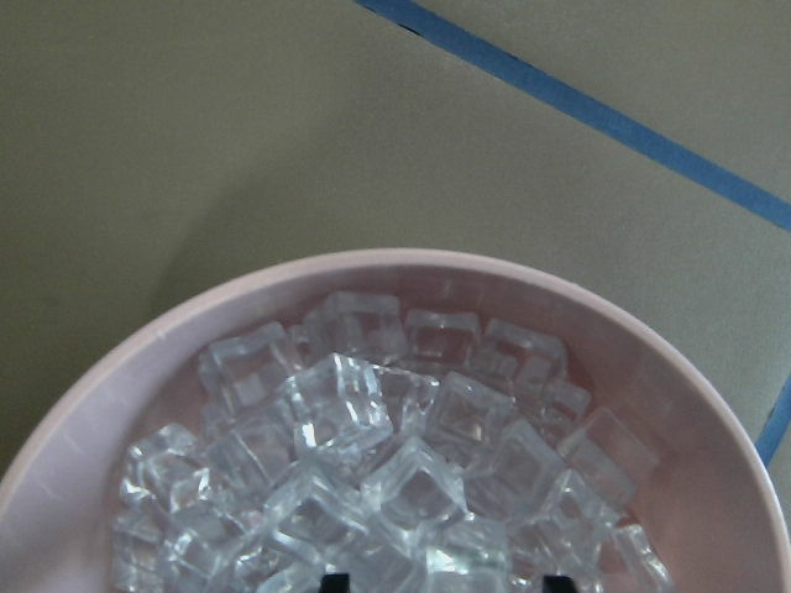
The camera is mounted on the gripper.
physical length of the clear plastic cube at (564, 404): 19 millimeters.
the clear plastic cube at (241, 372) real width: 29 millimeters.
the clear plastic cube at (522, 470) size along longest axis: 30 millimeters.
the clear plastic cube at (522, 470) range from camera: 177 millimeters.
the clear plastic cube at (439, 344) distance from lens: 184 millimeters.
